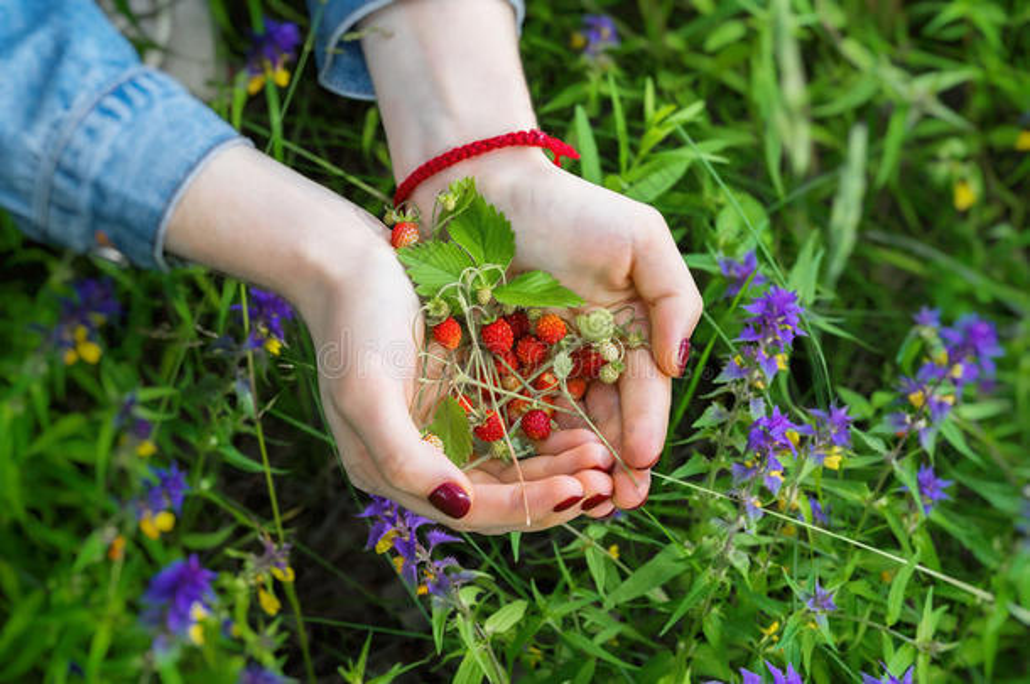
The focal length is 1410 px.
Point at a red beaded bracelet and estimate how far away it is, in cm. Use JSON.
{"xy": [478, 151], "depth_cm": 58.4}
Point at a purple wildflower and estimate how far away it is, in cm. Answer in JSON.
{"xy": [412, 548], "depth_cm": 50.4}
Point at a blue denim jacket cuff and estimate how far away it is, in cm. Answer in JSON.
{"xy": [127, 164], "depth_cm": 56.0}
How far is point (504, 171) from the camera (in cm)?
58.2
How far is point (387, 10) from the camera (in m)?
0.634
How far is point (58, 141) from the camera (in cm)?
55.4
